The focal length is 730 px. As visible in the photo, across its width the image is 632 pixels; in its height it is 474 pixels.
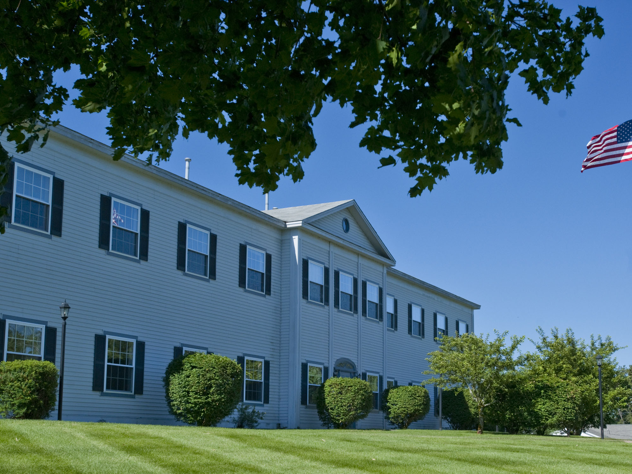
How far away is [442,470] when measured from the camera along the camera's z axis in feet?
37.5

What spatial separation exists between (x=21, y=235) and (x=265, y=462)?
7835mm

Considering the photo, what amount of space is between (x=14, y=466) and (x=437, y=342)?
25599 mm

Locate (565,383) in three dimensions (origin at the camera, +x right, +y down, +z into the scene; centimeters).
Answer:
(991, 583, 2881)

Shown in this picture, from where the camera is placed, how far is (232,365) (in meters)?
18.7

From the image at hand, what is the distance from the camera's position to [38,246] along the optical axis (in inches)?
628

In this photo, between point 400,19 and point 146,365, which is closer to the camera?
point 400,19

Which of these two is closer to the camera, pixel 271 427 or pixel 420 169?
pixel 420 169

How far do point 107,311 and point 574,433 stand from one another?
22.0 meters

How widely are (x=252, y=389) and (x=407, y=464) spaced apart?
35.3ft

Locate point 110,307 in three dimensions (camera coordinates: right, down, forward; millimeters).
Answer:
(-4893, 1690, 17615)

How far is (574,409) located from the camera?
27.9 m

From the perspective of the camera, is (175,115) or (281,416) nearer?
(175,115)

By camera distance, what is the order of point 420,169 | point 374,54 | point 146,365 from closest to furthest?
point 374,54 → point 420,169 → point 146,365

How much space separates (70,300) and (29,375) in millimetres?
2791

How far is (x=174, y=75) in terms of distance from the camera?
512 cm

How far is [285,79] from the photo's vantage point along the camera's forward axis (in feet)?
14.8

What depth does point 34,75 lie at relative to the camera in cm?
668

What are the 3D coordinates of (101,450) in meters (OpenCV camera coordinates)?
(-3.14, 3.13, 10.82)

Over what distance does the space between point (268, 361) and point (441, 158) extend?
1830cm

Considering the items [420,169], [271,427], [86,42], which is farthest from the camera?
[271,427]

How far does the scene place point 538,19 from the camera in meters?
5.21

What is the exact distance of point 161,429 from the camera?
14178mm
